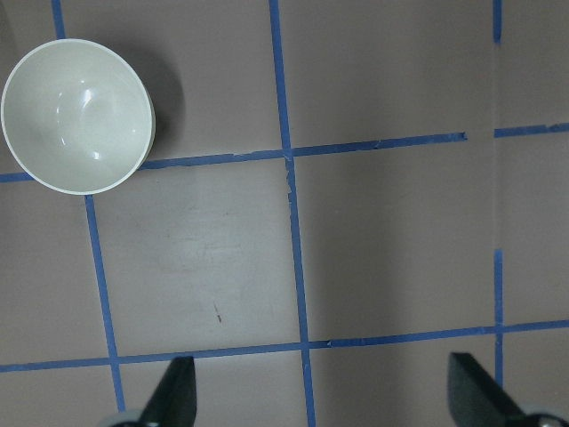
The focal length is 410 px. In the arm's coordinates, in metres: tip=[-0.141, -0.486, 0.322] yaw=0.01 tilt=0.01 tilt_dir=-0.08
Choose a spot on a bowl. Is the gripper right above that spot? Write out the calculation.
Bowl: pixel (77, 111)
Where the gripper would land: (297, 231)
Offset right in the image ≈ -0.249 m
Offset up in the image ≈ 0.145 m
Image right, in the arm's axes = (cos(yaw), sin(yaw)) = (cos(0.01), sin(0.01)) = (1.000, 0.010)
Image up, in the arm's axes = (-sin(yaw), cos(yaw)) = (-0.010, 1.000)
Move = offset right × image right + offset up × image up = -0.249 × (1.000, 0.010) + 0.145 × (-0.010, 1.000) = (-0.250, 0.143) m
Goal = tip + move = (-0.141, -0.486) + (-0.250, 0.143) = (-0.391, -0.343) m
Length of the move = √((-0.250)² + 0.143²) = 0.288 m
Lined up (within 0.02 m)? 0.288 ≥ 0.02, so no
